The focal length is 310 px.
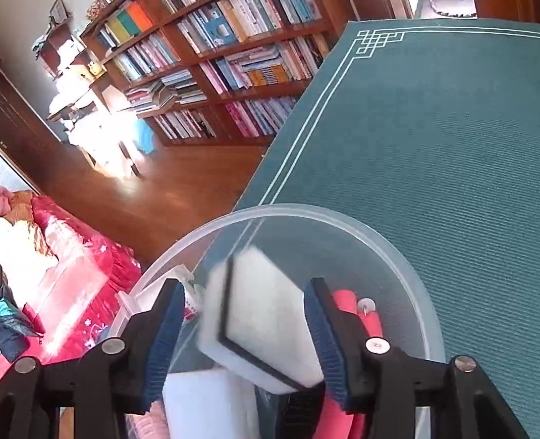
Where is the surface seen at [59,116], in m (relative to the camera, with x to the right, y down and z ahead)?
(-1.838, -0.898, 2.167)

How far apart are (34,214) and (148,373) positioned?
1805mm

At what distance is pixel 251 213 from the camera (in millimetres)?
214

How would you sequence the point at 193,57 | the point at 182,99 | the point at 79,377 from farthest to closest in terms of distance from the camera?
the point at 182,99 > the point at 193,57 > the point at 79,377

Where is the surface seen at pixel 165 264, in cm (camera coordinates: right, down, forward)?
(-7.9, 3.5, 22.6)

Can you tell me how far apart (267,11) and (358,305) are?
1177mm

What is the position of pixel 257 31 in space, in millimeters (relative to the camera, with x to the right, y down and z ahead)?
(-38, -756, 1086)

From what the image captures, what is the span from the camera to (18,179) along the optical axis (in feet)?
8.842

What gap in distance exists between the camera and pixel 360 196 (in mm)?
224

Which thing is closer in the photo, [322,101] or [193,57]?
[322,101]

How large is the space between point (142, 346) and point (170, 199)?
1.726 metres

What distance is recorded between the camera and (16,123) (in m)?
3.536

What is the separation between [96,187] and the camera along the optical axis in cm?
241.3

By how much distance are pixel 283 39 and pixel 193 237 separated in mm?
1079

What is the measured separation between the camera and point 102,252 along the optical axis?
1102 millimetres

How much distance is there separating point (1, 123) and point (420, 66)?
5483mm

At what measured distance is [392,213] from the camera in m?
0.203

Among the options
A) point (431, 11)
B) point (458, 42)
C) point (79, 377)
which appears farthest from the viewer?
point (431, 11)

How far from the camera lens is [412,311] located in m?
0.129

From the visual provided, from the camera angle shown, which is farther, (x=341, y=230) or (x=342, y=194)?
(x=342, y=194)

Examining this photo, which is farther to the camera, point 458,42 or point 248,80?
point 248,80

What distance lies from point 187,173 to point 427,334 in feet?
5.934

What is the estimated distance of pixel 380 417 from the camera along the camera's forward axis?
0.175 feet
